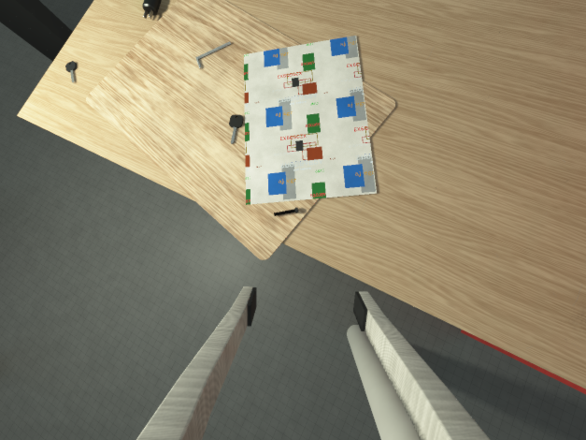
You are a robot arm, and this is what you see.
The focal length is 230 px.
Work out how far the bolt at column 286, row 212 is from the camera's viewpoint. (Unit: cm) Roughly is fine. 36 cm, roughly.
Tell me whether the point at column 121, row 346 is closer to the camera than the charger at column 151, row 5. no
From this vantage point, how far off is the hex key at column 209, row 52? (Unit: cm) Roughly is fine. I'd estimate 45 cm.
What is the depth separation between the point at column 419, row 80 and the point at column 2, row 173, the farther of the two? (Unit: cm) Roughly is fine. 114 cm farther.
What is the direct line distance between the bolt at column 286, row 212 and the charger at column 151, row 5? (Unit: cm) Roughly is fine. About 53 cm apart.
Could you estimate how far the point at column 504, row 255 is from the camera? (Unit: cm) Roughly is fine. Close to 32 cm.
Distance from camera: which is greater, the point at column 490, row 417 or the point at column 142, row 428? The point at column 142, row 428 is further away.
